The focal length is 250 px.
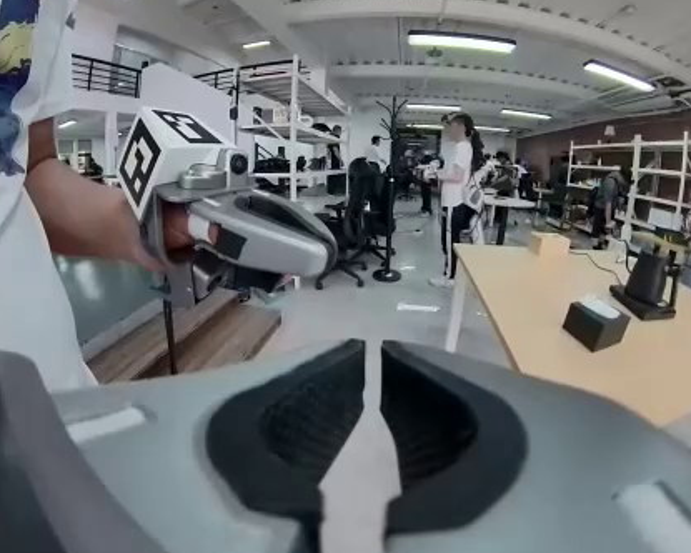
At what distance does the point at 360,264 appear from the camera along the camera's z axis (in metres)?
2.65

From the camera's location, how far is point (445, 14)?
1.39m

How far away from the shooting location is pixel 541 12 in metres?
1.09

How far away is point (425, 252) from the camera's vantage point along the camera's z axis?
315.8cm

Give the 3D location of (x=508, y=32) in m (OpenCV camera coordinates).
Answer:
(1.841, -2.684, 1.599)

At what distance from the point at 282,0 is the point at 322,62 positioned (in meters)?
1.39

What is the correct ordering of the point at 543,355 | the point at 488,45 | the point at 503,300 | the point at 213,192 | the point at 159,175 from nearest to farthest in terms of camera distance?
the point at 159,175 < the point at 213,192 < the point at 543,355 < the point at 503,300 < the point at 488,45

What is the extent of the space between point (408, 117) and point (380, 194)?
300.4cm

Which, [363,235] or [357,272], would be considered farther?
[357,272]

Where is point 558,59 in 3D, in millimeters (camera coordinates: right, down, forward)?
(2918, -2815, 1831)

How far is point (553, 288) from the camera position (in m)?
0.68

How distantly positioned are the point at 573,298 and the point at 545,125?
5988 millimetres

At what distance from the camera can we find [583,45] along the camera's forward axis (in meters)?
1.22

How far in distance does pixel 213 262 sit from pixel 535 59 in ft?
14.45

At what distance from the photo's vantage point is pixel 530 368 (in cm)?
42.6

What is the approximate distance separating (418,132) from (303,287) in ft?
12.79

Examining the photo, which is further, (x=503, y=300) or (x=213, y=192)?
(x=503, y=300)

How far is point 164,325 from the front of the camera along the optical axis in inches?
54.41

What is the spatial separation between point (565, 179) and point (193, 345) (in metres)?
6.40

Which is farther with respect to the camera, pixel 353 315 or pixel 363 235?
pixel 363 235

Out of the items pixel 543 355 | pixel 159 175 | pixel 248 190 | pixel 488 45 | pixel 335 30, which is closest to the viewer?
pixel 159 175

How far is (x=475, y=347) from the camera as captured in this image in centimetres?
159.6

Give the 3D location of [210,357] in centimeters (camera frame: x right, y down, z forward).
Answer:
(-74.1, 46.7, 134.5)
